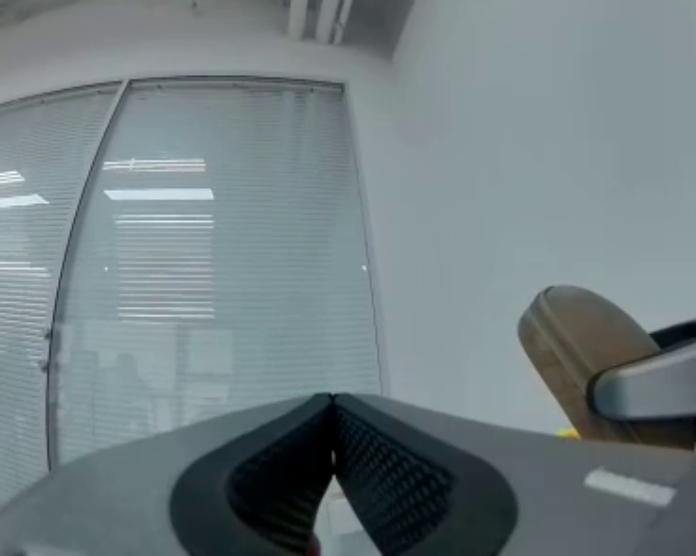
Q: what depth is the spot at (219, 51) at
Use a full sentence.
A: The distance between the lens and the spot at (219, 51) is 1.130 m.
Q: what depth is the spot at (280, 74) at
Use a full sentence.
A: The distance between the lens and the spot at (280, 74) is 1.144 m.
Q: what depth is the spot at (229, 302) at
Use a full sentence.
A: The distance between the lens and the spot at (229, 302) is 0.840 m.
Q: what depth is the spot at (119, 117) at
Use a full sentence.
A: The distance between the lens and the spot at (119, 117) is 0.926 m.
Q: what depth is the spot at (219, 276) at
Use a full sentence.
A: The distance between the lens and the spot at (219, 276) is 0.855 m.
